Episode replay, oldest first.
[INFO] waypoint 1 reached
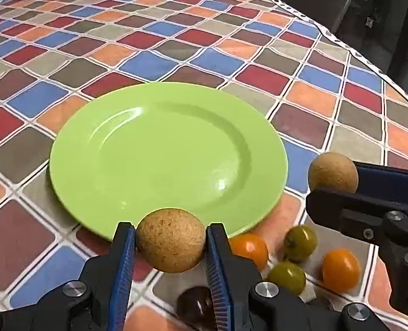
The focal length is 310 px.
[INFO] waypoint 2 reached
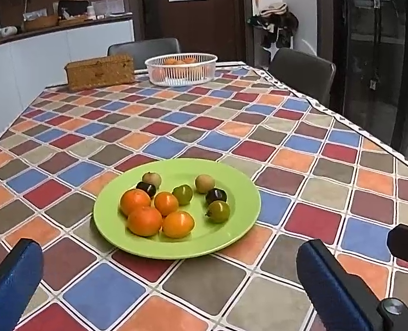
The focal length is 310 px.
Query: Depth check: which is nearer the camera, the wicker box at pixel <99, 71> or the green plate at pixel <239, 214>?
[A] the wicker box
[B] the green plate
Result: [B]
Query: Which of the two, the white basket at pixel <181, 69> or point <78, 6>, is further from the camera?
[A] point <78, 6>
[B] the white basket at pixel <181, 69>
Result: [A]
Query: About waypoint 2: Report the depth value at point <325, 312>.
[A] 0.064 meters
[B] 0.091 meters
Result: [B]
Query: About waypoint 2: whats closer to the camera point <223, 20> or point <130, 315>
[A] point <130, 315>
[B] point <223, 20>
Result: [A]
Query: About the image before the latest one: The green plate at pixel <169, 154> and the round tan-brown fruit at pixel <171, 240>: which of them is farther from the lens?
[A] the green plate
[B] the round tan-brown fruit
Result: [A]
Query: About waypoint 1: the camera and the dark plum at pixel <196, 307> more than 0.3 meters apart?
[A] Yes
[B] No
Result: [B]
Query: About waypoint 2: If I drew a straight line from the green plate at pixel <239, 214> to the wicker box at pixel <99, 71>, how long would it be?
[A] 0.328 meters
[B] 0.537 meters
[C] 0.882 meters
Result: [C]
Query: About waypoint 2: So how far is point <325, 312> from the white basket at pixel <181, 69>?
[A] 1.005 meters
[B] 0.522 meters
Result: [A]
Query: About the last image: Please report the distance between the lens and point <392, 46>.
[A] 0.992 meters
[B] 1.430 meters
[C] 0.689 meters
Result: [B]
